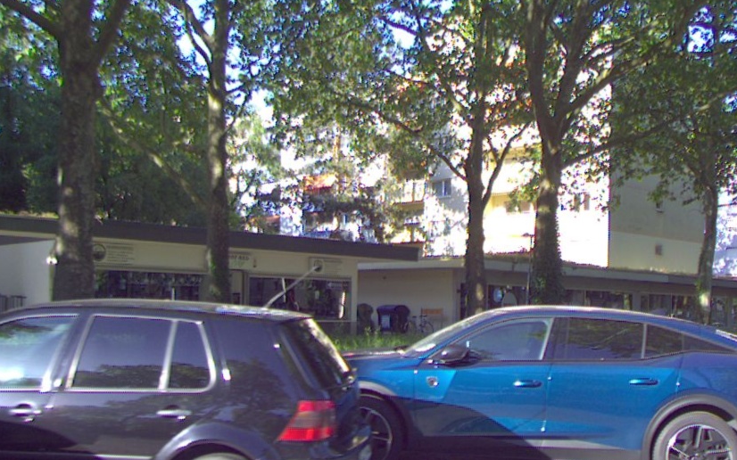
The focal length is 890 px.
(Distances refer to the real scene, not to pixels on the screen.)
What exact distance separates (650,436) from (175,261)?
24.5 meters

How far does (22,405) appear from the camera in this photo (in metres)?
5.06

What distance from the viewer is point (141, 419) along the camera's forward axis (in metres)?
5.00

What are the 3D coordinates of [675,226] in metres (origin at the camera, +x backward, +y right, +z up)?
(-57.26, 19.73, 0.12)

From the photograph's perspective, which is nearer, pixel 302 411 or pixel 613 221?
pixel 302 411

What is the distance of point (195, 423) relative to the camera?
193 inches

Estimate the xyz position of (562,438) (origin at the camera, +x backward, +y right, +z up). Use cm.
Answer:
(-719, 160, -165)

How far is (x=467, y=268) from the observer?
93.1 ft

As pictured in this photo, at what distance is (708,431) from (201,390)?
482cm

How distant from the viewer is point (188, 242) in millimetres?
28791

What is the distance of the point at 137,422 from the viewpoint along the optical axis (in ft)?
16.3

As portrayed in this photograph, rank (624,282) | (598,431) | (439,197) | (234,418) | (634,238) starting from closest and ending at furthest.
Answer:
(234,418) < (598,431) < (624,282) < (634,238) < (439,197)

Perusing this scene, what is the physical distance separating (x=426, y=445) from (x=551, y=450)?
104 cm

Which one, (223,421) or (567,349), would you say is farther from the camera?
(567,349)

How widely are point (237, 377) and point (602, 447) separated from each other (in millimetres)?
3509

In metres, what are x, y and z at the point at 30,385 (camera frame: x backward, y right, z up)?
(-5.20, -2.02, -0.90)

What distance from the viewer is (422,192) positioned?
61.5 metres

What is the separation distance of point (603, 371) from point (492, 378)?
91cm

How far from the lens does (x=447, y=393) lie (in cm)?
731

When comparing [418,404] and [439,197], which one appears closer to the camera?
[418,404]

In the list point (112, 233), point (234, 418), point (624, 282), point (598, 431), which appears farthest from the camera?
point (624, 282)

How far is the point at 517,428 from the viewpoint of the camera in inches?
285

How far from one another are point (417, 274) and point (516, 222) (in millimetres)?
15703
